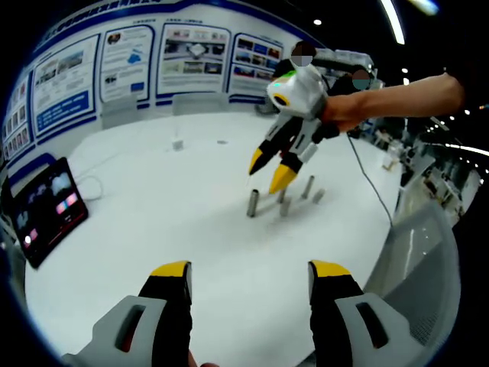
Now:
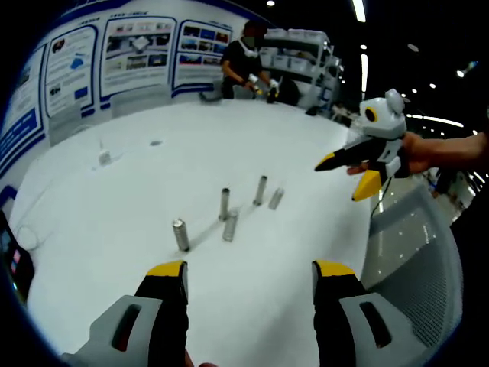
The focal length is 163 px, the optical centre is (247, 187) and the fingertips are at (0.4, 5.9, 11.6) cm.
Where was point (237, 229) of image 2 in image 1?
[287, 212]
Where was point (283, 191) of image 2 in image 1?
[324, 192]
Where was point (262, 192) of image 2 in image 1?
[309, 188]
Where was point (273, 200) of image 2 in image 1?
[315, 198]
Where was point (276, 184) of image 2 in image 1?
[320, 185]
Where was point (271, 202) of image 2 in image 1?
[314, 199]
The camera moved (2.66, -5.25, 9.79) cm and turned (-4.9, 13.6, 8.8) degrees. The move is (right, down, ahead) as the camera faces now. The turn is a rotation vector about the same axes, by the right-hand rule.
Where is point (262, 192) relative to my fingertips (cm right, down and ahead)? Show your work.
Match in image 1: (309, 188)
Lens distortion: small
With the camera's turn undone = (309, 188) rotated by (4.9, -13.6, -8.8) degrees = (266, 168)
Shift in y = 168 - 192 = -24 px
Pixels from centre = 168 - 187 = -19 px
Depth = (focal length × move down - pixels from centre × move ahead) / shift = (163 × (-5.25) - (-19) × 9.79) / (-24) = (-855.75 - (-186.01)) / (-24) = -669.74 / (-24) = 27.9 cm
Right of the camera = (x - centre x) × depth / focal length = (262 - 247) × 27.9 / 163 = 2.6 cm
Down from the camera = (y - centre y) × depth / focal length = (192 - 187) × 27.9 / 163 = 0.9 cm
From the fingertips = (right, down, depth) - fingertips = (2.6, 0.9, 27.9) - (0.4, 5.9, 11.6) = (2.2, -5.0, 16.3) cm
Between the fingers? no
